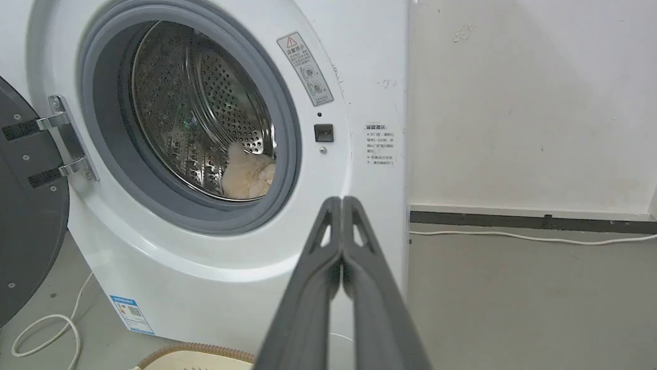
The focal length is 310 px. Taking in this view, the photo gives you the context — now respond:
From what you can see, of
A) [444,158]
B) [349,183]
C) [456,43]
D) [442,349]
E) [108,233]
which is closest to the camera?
[349,183]

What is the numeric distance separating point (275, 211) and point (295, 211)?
3.0 cm

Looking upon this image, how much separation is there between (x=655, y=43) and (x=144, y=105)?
1.064m

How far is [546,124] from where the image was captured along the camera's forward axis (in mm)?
764

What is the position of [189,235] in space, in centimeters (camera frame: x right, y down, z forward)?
(-23.3, 8.3, 51.6)

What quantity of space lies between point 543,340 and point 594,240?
0.398m

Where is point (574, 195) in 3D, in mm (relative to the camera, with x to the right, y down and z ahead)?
(673, 28, 818)

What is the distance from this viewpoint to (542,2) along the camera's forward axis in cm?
66.1

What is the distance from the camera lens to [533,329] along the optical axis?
61.8 centimetres

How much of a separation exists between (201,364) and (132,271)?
0.218 meters

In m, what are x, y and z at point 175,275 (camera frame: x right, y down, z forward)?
(-0.271, 0.160, 0.546)

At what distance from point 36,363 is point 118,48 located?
2.434 ft

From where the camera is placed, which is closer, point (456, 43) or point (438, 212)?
point (456, 43)

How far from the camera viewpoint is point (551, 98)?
737mm

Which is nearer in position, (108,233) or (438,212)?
(108,233)

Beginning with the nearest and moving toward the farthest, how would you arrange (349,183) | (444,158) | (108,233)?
(349,183), (108,233), (444,158)

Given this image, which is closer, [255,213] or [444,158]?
[255,213]

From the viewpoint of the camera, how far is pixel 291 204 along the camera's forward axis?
1.420 ft

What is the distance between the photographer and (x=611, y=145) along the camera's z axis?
746 millimetres

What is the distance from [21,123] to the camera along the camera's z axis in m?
0.420

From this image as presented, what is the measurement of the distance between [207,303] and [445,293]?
0.527 m

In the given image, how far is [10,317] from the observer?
44.3 cm

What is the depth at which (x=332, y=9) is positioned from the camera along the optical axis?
291 millimetres
